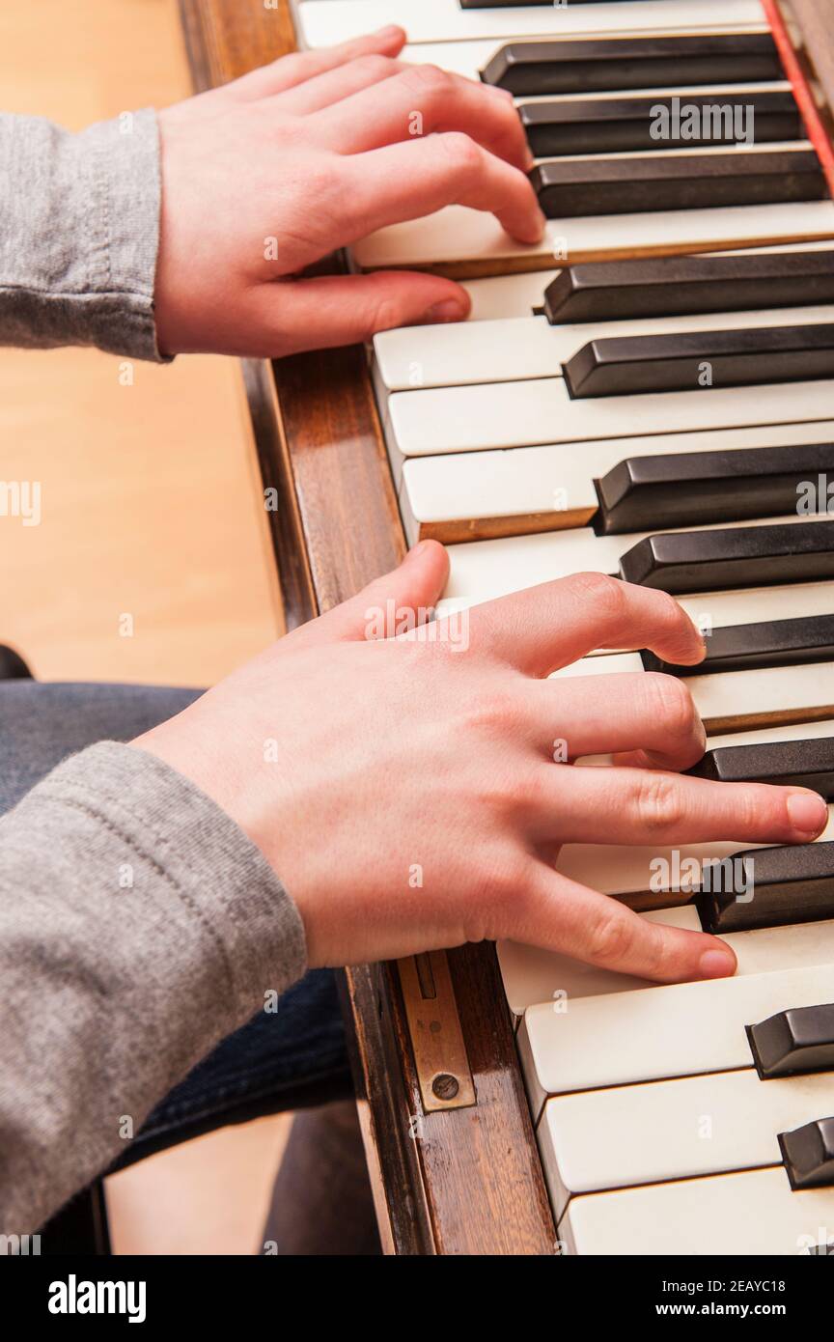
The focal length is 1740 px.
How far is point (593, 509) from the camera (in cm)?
48.5
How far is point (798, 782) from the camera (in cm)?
45.3
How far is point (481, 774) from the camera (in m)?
0.44
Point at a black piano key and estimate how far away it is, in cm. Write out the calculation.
Location: (631, 62)
Edges: (485, 69), (776, 57)
Span in the image = √((776 - 485)² + (69 - 57)²) = 291 px
Physical span ≈ 9.3 cm
Depth = focal length · physical span / span in the image = 1740 · 9.3 / 291 = 55.6 cm
